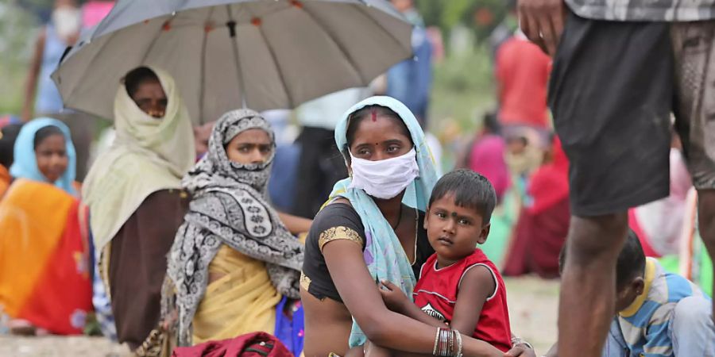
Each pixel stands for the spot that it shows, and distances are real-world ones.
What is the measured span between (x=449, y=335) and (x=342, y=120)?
42.1 inches

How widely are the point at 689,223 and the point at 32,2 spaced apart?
37038mm

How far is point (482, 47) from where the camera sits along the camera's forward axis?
162ft

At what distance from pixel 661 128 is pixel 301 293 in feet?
7.77

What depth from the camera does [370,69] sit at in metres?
11.8

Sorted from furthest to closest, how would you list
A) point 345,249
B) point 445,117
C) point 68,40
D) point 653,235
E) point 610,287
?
point 445,117
point 68,40
point 653,235
point 345,249
point 610,287

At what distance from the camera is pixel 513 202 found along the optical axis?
2144 cm

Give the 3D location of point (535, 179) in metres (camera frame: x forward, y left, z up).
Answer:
(20.64, -1.66, -0.01)

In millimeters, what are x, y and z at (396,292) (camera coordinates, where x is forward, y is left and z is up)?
(7094, -126, -366)

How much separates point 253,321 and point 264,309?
11cm

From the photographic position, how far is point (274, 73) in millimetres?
11992

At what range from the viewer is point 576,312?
596cm

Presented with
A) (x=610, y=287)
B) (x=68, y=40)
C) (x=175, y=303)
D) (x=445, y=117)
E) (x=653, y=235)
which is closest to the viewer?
(x=610, y=287)

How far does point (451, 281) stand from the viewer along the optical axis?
720cm

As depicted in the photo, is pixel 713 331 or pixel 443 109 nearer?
pixel 713 331

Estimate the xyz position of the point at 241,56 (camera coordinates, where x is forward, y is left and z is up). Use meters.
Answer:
(11.83, 0.62, 0.65)

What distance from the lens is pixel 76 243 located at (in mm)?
13547

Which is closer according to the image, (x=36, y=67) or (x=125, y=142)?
(x=125, y=142)

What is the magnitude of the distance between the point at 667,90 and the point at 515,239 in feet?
49.4

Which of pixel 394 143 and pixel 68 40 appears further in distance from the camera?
pixel 68 40

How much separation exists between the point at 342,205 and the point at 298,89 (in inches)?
183

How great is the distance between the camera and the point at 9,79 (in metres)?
45.4

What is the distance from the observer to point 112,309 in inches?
423
